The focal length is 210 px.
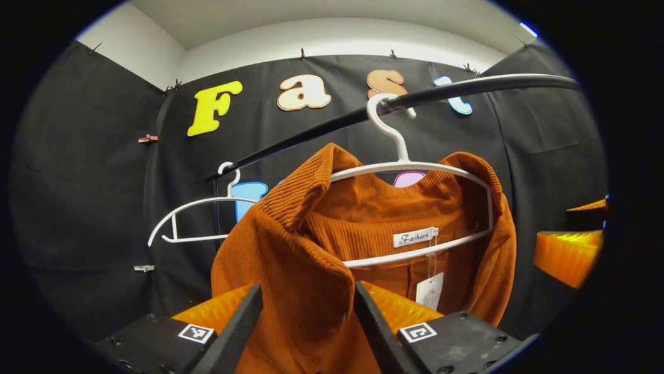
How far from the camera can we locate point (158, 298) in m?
0.571

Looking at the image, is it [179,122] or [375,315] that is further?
[179,122]

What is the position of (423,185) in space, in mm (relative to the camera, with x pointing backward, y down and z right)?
(-239, -3, 117)

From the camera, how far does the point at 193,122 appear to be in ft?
2.597

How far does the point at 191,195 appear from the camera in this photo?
2.411 ft

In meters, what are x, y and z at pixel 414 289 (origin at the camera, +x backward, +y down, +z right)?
(-0.209, 0.144, 0.109)

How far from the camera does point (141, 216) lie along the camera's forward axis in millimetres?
638

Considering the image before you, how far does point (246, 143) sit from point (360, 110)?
705mm

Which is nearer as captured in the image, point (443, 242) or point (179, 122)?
point (443, 242)

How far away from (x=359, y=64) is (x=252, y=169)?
2.580 feet

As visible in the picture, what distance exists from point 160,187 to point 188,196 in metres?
0.192

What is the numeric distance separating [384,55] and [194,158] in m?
1.160

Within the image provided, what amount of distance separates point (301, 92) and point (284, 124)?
0.679 feet

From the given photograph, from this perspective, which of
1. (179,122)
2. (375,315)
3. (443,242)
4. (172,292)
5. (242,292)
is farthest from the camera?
(179,122)

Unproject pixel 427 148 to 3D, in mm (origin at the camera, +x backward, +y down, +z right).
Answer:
(-765, -182, 404)

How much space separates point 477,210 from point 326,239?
0.199m

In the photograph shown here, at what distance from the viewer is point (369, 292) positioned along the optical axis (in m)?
0.122

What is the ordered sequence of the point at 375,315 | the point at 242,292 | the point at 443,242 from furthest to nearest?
the point at 443,242 → the point at 242,292 → the point at 375,315

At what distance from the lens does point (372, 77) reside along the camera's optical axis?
2.696 ft

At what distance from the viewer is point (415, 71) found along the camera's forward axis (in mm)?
813

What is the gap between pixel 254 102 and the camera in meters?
0.818

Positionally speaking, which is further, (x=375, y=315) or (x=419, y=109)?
(x=419, y=109)

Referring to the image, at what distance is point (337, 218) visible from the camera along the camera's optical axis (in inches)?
8.22
